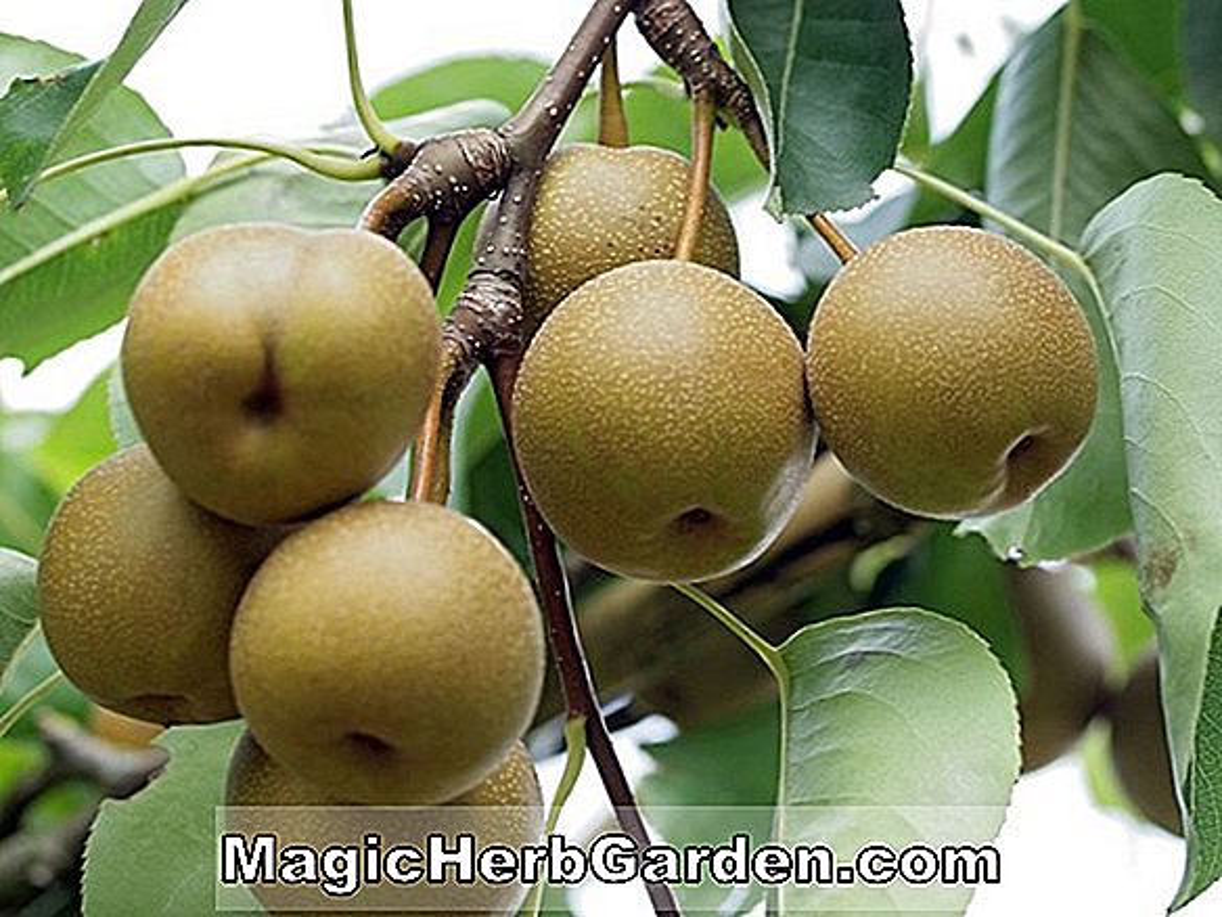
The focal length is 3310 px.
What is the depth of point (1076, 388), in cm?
83.0
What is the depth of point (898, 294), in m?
0.83
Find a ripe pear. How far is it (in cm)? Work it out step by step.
Position in the image: (664, 421)
Edge pixels: (639, 262), (689, 576)
Apparent size = sqrt((689 - 639)**2 + (576 - 262)**2) = 318 px
Actual size ~ 7.7 cm
Distance = focal length * actual size / apparent size = 3310 * 7.7 / 318 = 80.1 cm
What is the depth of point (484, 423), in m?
1.17
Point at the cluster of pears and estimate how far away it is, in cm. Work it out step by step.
Position in the image: (291, 539)
Edge pixels: (191, 237), (499, 909)
Apparent size = sqrt((499 - 191)**2 + (909 - 237)**2) = 739 px
Actual size ~ 16.7 cm
Distance = focal length * actual size / apparent size = 3310 * 16.7 / 739 = 74.8 cm
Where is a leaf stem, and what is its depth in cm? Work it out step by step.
Position in the image: (994, 216)
Edge pixels: (896, 164), (1089, 269)
Apparent size = sqrt((1089 - 896)**2 + (269 - 164)**2) = 220 px
Actual size ~ 6.3 cm
Distance = focal length * actual size / apparent size = 3310 * 6.3 / 220 = 94.8 cm
